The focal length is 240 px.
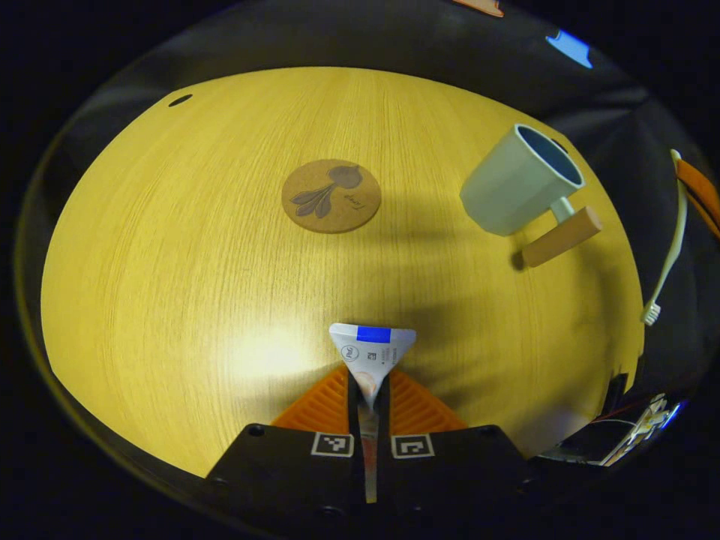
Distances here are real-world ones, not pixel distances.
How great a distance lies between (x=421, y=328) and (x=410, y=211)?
11.5 cm

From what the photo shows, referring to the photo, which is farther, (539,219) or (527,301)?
(539,219)

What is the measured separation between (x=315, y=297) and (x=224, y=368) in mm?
94

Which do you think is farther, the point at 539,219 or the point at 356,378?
the point at 539,219

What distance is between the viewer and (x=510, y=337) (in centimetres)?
17.6

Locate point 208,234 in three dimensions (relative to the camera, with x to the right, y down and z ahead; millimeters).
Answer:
(-129, -35, 174)

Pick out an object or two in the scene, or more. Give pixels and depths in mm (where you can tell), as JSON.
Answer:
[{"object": "white toothpaste tube", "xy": [373, 346], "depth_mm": 130}, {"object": "wooden desktop", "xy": [193, 285], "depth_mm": 159}, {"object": "wooden handle", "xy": [563, 236], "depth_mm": 125}, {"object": "white toothbrush", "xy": [673, 241]}, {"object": "pale cup", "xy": [520, 187], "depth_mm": 141}, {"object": "round cork coaster", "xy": [331, 197], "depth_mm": 198}]

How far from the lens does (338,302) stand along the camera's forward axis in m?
0.17

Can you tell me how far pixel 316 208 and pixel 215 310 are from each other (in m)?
0.12

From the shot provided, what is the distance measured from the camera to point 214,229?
0.18 meters

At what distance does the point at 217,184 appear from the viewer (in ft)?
0.62

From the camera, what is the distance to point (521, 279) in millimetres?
197

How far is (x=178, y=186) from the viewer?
0.599ft

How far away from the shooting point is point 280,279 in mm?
171

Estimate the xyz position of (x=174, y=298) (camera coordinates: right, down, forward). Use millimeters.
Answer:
(-153, 25, 152)

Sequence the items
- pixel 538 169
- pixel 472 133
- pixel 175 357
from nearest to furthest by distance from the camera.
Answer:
1. pixel 538 169
2. pixel 175 357
3. pixel 472 133

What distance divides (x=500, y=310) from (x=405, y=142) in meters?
0.23

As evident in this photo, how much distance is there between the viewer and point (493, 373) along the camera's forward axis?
6.43 inches
